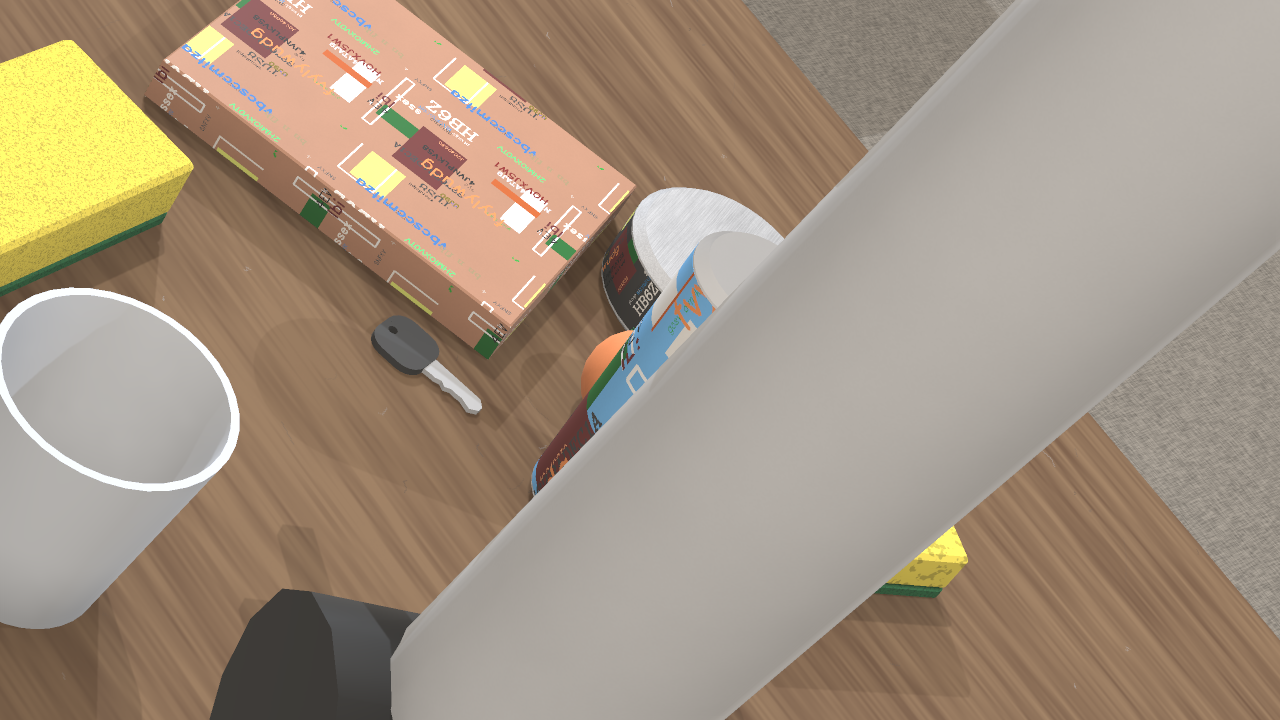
Query: Out of the spot at pixel x=1185, y=211 and the key located at x=419, y=357, which is closer in?
Result: The spot at pixel x=1185, y=211
Query: Out of the cup located at x=109, y=421 and the box located at x=397, y=153, which is closer in?
Result: The cup
Query: Out of the spot at pixel x=1063, y=316 and the spot at pixel x=83, y=385, which is closer in?
Result: The spot at pixel x=1063, y=316
Query: Out of the spot at pixel x=632, y=533 and the spot at pixel x=670, y=337, which is closer in?
Result: The spot at pixel x=632, y=533
